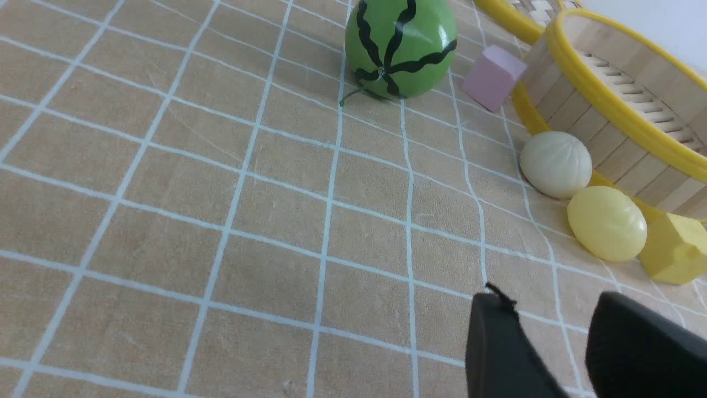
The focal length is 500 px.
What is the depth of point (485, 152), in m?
0.365
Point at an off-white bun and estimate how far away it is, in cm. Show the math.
Pixel: (554, 164)
Endpoints: (536, 134), (576, 192)
Size in pixels = sqrt((576 - 536)^2 + (192 - 134)^2) = 70 px
Actual size: about 4.9 cm
Depth = focal length * actual size / size in pixels = 500 * 4.9 / 70 = 35.0 cm
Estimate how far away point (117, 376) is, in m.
0.172
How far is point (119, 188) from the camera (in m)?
0.219
